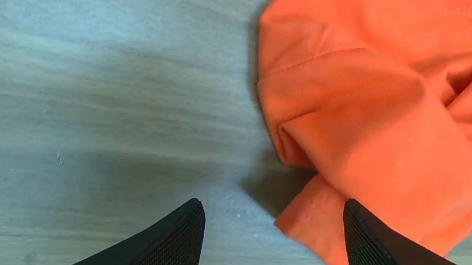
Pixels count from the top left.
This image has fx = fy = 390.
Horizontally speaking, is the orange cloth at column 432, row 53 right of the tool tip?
Yes
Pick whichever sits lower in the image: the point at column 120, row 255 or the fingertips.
The point at column 120, row 255
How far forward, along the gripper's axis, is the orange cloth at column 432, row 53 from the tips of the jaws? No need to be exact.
About 11 cm
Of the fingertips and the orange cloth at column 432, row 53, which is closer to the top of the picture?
The orange cloth at column 432, row 53
